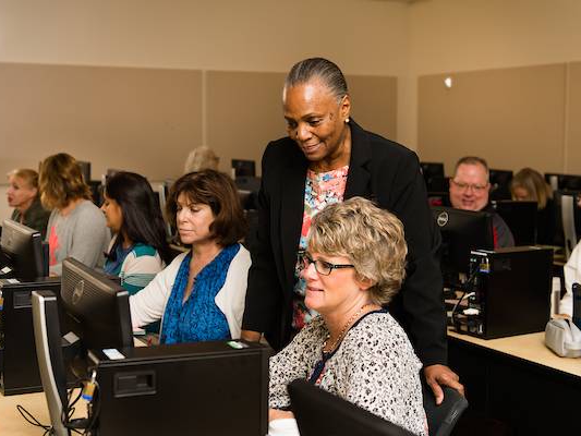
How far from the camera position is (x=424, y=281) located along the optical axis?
229cm

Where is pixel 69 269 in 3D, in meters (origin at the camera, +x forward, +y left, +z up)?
(2.13, 0.54, -0.13)

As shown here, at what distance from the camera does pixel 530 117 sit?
358 inches

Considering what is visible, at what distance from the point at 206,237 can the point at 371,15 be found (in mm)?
8531

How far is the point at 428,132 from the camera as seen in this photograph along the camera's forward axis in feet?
35.4

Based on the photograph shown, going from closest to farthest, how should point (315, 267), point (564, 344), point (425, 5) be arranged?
point (315, 267) < point (564, 344) < point (425, 5)

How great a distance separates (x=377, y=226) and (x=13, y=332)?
1176mm

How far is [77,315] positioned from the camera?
202 centimetres

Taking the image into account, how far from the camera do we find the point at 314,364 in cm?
219

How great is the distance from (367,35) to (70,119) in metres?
3.96

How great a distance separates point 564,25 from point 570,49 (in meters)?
0.27

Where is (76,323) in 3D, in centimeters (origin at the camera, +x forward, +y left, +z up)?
(205, 50, -25)

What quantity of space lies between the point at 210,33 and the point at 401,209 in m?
8.02

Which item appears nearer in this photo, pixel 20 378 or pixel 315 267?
pixel 315 267

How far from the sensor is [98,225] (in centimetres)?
457

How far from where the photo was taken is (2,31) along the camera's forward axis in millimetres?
8860

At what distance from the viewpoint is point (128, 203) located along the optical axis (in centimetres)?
371

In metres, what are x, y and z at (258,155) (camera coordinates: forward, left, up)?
(10.49, 0.38, 0.75)

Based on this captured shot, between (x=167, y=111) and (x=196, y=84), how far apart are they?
0.48m

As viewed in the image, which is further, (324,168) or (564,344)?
(564,344)

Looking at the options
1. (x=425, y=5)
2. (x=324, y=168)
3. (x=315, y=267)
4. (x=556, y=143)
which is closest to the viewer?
(x=315, y=267)

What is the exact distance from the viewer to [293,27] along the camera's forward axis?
10477 mm
